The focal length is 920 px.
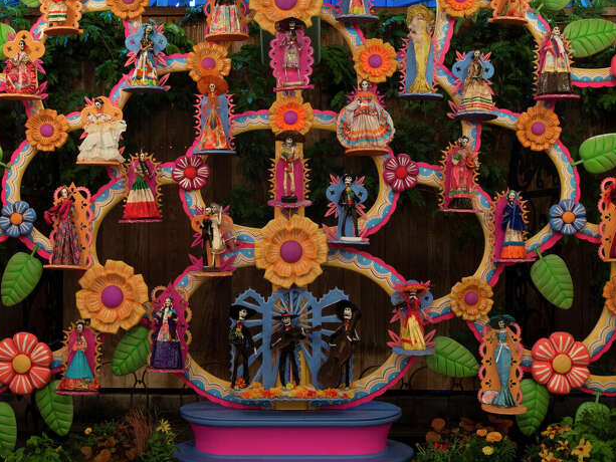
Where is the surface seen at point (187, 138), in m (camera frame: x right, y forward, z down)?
(-0.89, 6.81, -0.69)

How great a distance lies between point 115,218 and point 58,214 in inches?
40.9

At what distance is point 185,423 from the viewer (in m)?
6.89

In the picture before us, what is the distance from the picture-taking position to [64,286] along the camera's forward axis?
6915 mm

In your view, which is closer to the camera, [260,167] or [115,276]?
[115,276]

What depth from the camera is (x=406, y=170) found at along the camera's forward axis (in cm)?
574

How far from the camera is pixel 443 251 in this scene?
6871 mm

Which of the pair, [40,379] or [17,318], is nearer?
[40,379]

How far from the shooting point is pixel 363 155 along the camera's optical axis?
589 cm

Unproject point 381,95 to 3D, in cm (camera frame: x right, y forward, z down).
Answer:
(52, 657, -97)

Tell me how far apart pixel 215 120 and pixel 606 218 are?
2.53m

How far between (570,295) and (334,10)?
2.34 metres

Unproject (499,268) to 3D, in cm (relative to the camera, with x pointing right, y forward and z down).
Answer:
(121, 586, 24)

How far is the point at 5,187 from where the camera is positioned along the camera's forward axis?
5865 millimetres

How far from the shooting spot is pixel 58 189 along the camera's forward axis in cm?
581

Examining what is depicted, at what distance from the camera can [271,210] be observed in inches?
264

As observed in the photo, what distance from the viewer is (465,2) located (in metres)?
5.71

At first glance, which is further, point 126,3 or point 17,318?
point 17,318

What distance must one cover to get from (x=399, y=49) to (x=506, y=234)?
1.77 metres

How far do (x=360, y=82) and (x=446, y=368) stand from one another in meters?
1.84

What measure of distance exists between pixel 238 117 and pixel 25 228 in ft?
5.00
